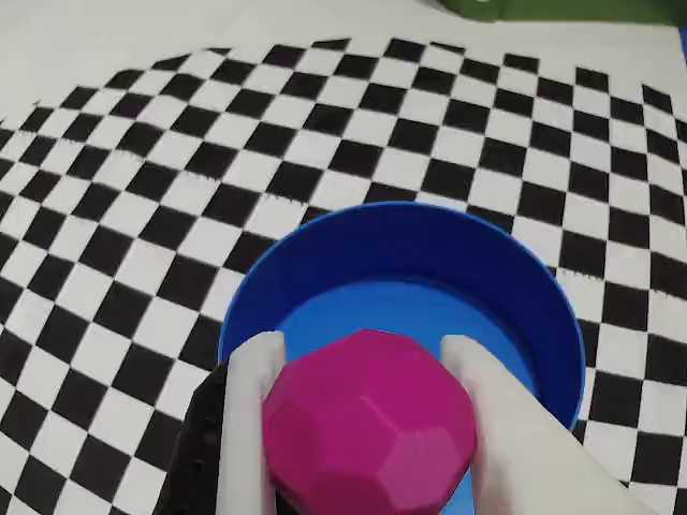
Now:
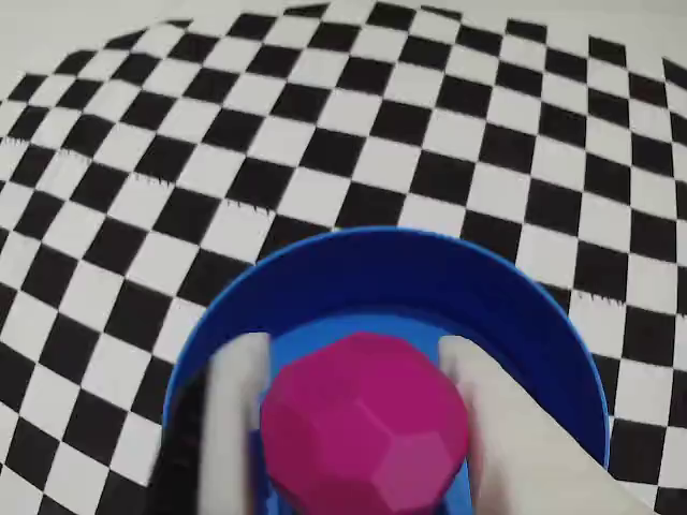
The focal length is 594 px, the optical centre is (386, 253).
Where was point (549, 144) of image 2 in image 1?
[538, 154]
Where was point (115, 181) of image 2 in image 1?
[167, 177]
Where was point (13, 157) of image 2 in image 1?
[69, 155]
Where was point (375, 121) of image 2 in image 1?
[391, 135]
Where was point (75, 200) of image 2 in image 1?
[130, 191]
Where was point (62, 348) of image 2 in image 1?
[117, 309]
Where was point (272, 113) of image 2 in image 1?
[303, 127]
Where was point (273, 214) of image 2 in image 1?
[306, 205]
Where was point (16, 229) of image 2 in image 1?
[74, 213]
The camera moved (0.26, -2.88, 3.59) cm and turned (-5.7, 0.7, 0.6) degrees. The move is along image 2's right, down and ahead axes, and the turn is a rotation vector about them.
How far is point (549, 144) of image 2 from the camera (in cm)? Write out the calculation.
Same point in image 1: (538, 154)
Lens distortion: too large to triangulate
Depth by eye ≈ 21.3 cm
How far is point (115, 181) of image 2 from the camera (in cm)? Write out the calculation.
Same point in image 1: (167, 177)
Lens distortion: too large to triangulate
Depth by eye ≈ 19.6 cm
